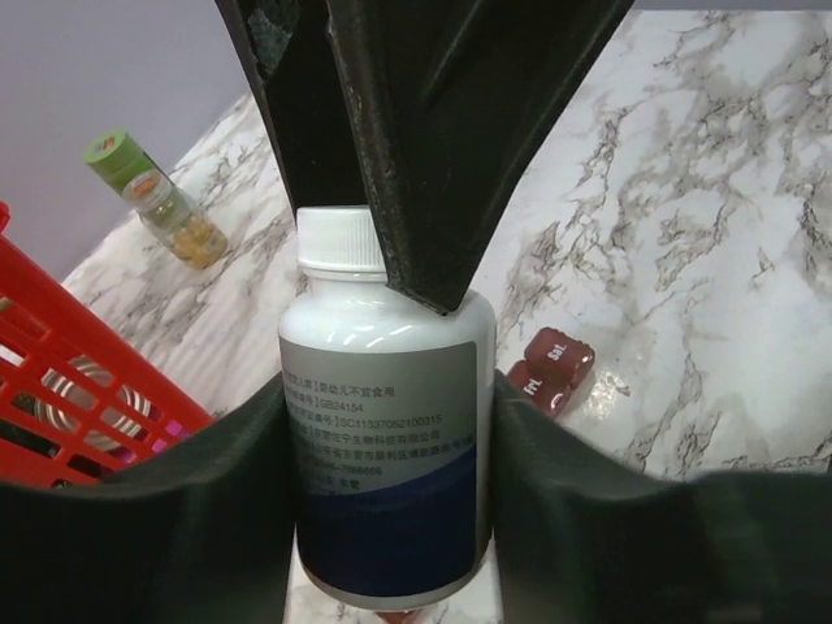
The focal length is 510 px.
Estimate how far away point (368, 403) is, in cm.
9.7
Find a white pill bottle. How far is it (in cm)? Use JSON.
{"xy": [388, 380], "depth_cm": 9.6}
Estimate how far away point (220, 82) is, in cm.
66.6
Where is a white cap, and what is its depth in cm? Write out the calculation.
Location: (336, 237)
Endpoints: (340, 207), (341, 271)
Apparent size = sqrt((341 - 340)^2 + (271 - 207)^2) = 64 px
Real size: about 1.2 cm
Depth = focal length * real size / apparent size = 510 * 1.2 / 64 = 9.6 cm
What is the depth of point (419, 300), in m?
0.097
